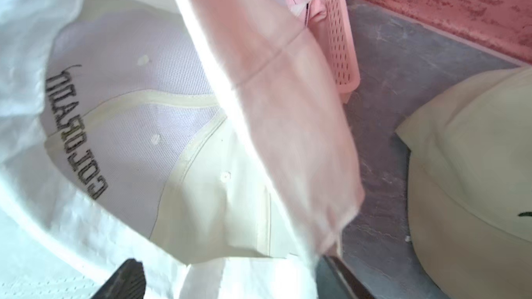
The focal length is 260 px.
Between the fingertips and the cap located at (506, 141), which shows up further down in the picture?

In the picture, the fingertips appear further down.

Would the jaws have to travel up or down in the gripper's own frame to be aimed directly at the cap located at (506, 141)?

Go down.

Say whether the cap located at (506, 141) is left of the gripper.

no

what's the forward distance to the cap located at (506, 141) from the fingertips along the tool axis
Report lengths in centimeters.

The cap located at (506, 141): 14.2 centimeters.

